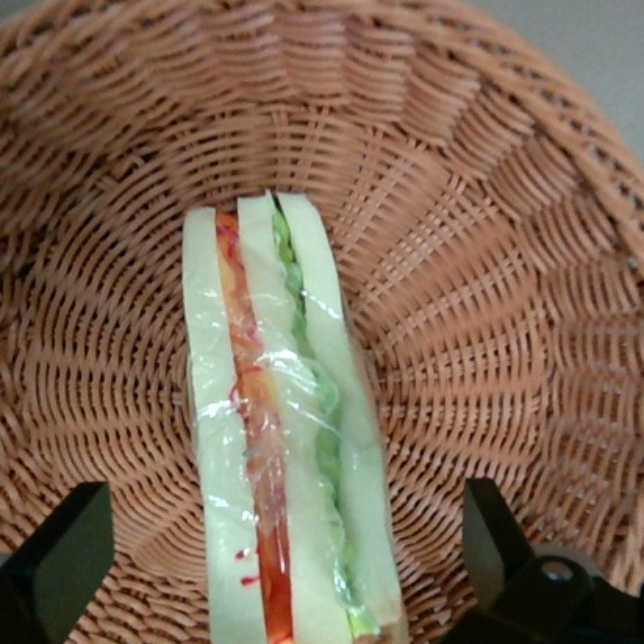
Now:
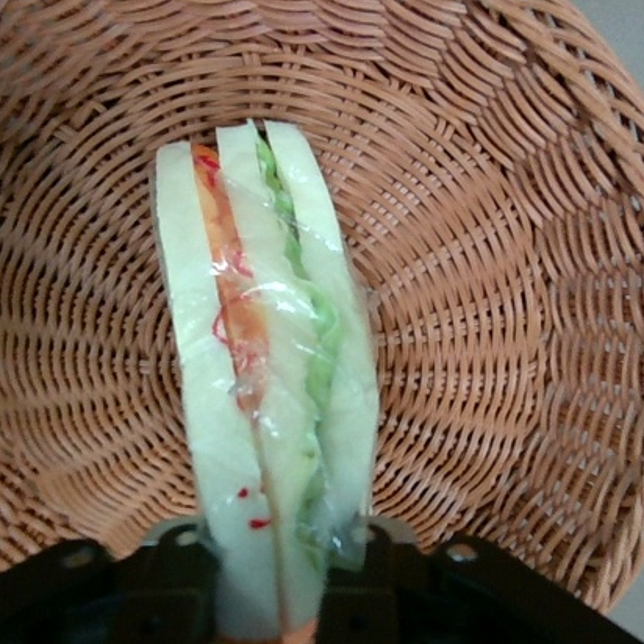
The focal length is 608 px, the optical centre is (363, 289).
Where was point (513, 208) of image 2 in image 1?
[520, 256]
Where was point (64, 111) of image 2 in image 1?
[106, 163]
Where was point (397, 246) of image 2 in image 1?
[412, 290]
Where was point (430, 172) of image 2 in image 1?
[443, 223]
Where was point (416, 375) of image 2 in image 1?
[428, 409]
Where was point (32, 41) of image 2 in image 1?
[81, 106]
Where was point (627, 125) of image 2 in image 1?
[626, 194]
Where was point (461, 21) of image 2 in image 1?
[475, 95]
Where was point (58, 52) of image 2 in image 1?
[104, 114]
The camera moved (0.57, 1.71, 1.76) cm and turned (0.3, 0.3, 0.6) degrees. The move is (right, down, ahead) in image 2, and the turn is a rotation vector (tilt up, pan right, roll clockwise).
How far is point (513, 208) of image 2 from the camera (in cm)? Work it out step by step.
In image 1: (520, 256)
Lens distortion: small
Corrected for the turn = (520, 256) rotated by (-0.3, -0.3, -0.6) degrees = (516, 258)
Parallax in y = 258 - 208 = 50 px
Pixels from centre = 258 - 289 = -31 px
Depth = (focal length * move down - pixels from centre * move ahead) / parallax = (608 * 1.71 - (-31) * 1.76) / 50 = (1039.68 - (-54.56)) / 50 = 1094.24 / 50 = 21.9 cm
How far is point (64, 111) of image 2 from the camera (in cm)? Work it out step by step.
In image 1: (106, 163)
Lens distortion: small
Corrected for the turn = (106, 163) rotated by (-0.3, -0.3, -0.6) degrees = (101, 169)
Parallax in y = 169 - 111 = 58 px
Pixels from centre = 169 - 289 = -120 px
Depth = (focal length * move down - pixels from centre * move ahead) / parallax = (608 * 1.71 - (-120) * 1.76) / 58 = (1039.68 - (-211.2)) / 58 = 1250.88 / 58 = 21.6 cm
